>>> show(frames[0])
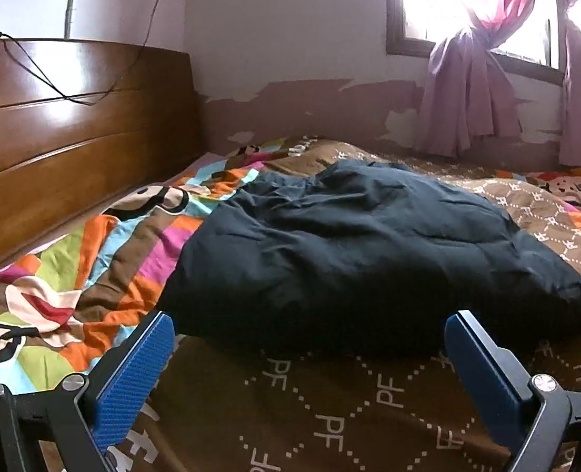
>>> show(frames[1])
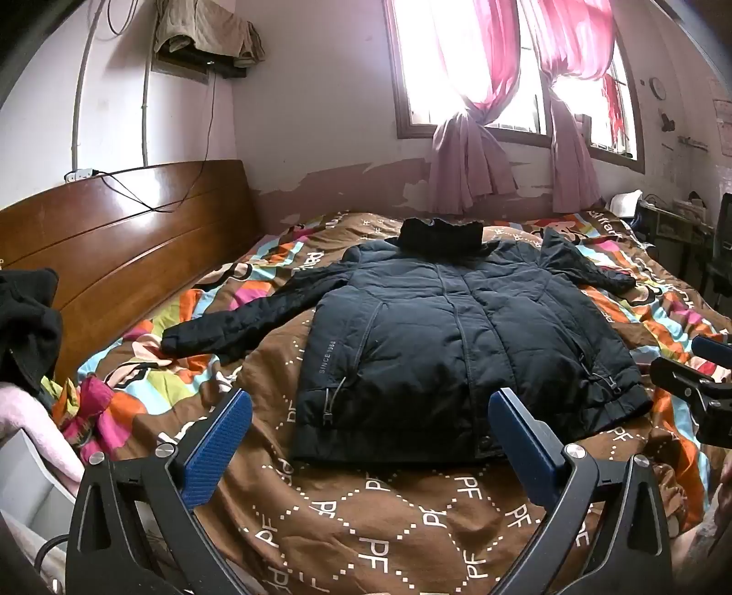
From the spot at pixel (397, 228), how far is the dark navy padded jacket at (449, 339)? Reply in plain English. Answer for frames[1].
Roughly 82.9 cm.
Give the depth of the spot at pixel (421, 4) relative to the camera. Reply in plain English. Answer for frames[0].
Estimated at 102.5 cm.
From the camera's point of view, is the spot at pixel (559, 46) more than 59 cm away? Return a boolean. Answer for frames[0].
True
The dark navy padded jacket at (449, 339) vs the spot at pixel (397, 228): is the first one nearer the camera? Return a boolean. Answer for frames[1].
True
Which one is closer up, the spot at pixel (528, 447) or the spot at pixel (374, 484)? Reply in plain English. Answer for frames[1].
It's the spot at pixel (528, 447).
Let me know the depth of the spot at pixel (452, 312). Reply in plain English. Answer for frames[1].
Around 44.2 cm.
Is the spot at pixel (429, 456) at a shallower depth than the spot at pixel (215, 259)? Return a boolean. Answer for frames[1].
True
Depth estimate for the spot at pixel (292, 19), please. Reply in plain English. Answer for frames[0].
I'd estimate 113.8 cm.
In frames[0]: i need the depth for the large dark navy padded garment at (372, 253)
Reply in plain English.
The camera is 28.5 cm from the large dark navy padded garment at (372, 253).
